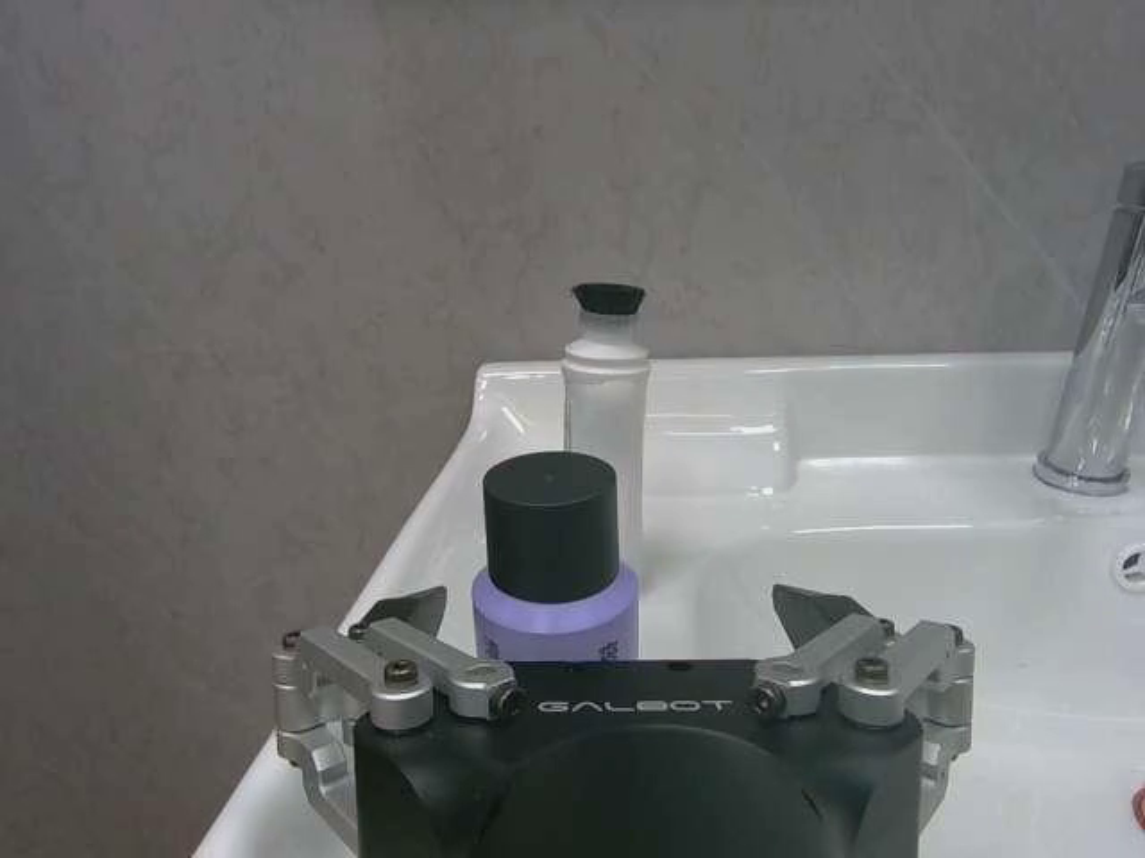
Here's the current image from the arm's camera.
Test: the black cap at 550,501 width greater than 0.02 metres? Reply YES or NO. YES
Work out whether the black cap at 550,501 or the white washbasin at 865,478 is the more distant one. The white washbasin
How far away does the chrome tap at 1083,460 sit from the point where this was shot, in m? Around 0.417 metres
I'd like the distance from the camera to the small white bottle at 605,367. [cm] Around 29.8 centimetres
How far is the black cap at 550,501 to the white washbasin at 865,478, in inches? Around 13.1 inches
